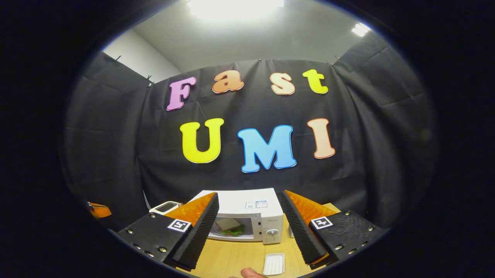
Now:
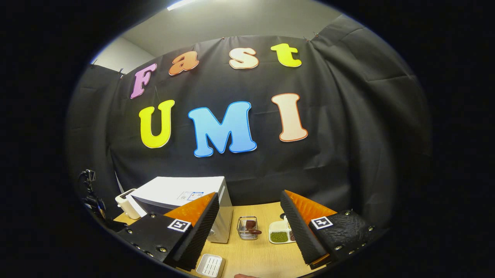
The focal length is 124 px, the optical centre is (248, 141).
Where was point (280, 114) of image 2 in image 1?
[314, 136]
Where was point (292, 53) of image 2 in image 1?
[320, 79]
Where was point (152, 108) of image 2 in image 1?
[197, 124]
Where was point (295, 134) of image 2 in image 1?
[326, 152]
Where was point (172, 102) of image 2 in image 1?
[221, 120]
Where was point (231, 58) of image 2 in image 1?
[272, 83]
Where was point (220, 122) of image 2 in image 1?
[267, 143]
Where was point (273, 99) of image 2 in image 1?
[308, 123]
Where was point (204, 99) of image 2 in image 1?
[252, 120]
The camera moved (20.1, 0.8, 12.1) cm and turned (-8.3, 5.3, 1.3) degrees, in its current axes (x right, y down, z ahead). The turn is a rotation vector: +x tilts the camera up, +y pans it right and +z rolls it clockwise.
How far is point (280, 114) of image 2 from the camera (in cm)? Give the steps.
Same point in image 1: (314, 136)
Lens distortion: too large to triangulate
Estimated depth ~ 66.5 cm
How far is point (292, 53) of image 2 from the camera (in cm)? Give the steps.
Same point in image 1: (320, 79)
Lens distortion: too large to triangulate
Estimated depth ~ 64.4 cm
